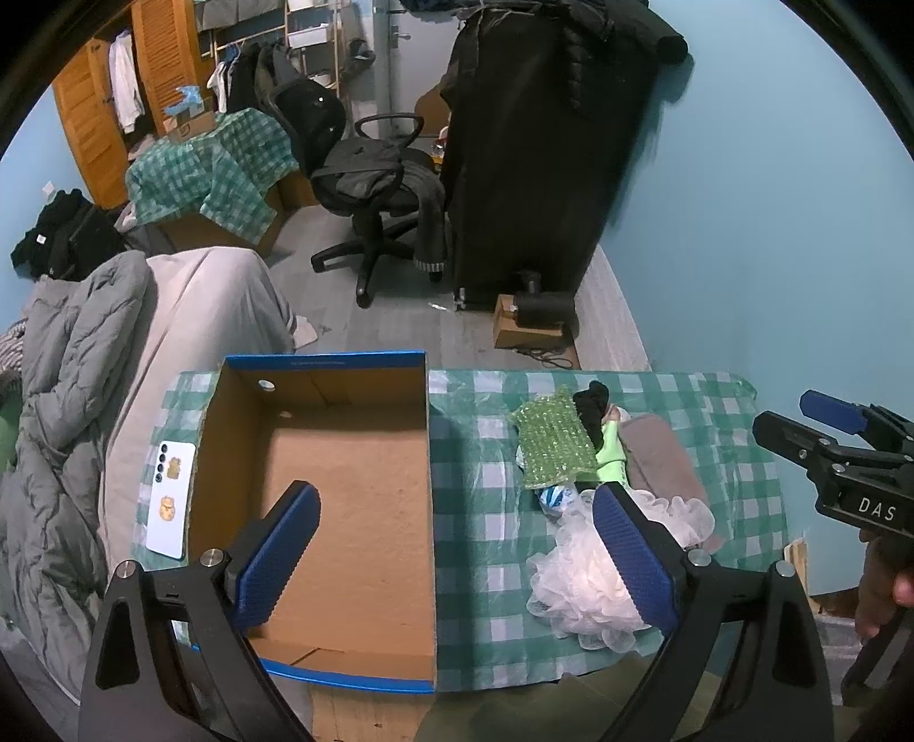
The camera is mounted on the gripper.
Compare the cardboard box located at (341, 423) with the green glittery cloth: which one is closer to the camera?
The green glittery cloth.
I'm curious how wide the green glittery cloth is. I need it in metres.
0.071 m.
